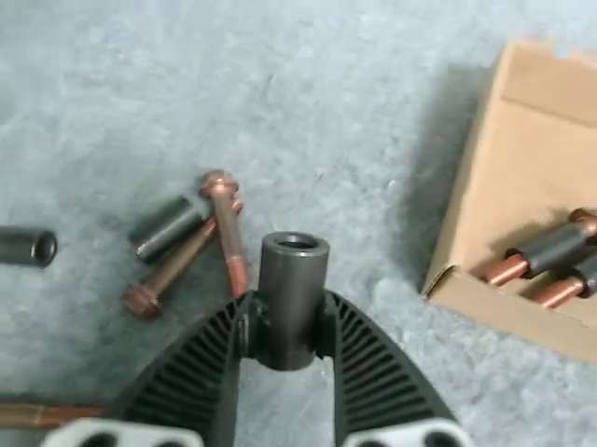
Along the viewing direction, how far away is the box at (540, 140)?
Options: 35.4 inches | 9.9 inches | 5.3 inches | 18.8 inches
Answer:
9.9 inches
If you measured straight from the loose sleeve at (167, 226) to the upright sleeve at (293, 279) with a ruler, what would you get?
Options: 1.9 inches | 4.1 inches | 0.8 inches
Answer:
4.1 inches
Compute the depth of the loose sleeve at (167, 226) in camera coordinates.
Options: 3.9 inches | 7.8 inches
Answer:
7.8 inches
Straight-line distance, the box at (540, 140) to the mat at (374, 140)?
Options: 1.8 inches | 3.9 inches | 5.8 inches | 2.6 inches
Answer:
3.9 inches
